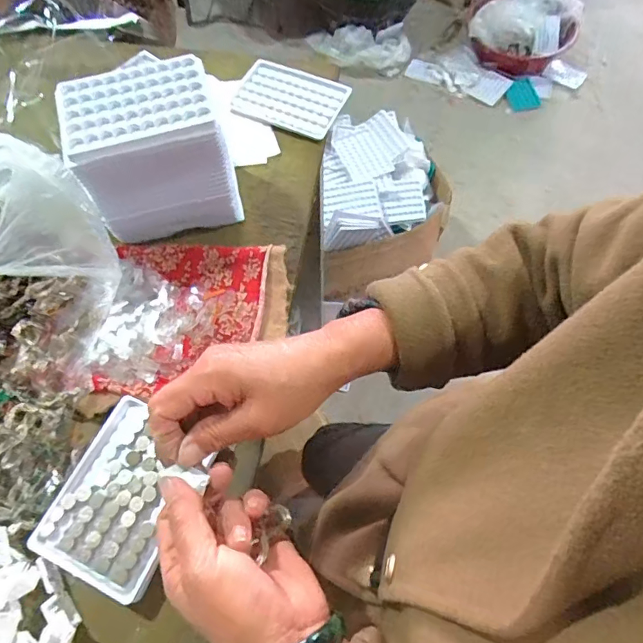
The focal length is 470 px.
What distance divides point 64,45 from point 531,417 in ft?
2.008

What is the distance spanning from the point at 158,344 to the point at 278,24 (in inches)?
64.83

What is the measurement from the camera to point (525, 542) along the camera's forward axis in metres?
0.210

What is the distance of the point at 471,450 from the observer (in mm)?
256

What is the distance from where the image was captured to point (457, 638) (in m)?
0.211

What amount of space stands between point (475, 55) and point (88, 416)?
1670 millimetres

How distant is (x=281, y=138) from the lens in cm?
54.4

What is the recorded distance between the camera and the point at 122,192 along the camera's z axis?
0.423 m

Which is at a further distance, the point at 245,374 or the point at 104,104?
the point at 104,104

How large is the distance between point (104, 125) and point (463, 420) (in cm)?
35.5

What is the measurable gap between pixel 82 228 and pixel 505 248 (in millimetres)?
350

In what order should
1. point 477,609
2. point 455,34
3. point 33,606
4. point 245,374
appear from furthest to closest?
1. point 455,34
2. point 33,606
3. point 245,374
4. point 477,609

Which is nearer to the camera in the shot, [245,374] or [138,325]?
[245,374]

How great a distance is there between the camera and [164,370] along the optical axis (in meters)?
0.415

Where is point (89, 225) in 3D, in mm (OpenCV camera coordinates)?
(-203, -84, 414)

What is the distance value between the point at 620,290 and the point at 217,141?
0.324m

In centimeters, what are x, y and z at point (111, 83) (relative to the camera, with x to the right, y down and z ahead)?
(-17.9, -20.3, 40.3)

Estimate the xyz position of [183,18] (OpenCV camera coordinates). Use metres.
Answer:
(-0.478, -1.049, 1.637)

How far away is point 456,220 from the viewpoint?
129.4 cm

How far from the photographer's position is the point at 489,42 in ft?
4.978

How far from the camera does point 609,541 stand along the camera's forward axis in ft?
0.481

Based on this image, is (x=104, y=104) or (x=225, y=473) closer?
(x=225, y=473)

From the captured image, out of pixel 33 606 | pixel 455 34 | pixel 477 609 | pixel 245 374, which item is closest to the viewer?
pixel 477 609
